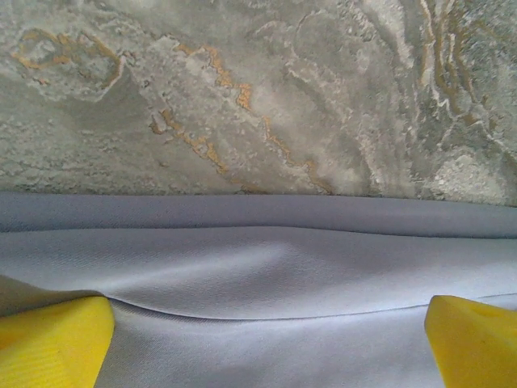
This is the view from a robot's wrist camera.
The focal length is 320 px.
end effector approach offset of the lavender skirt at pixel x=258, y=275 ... 11 millimeters
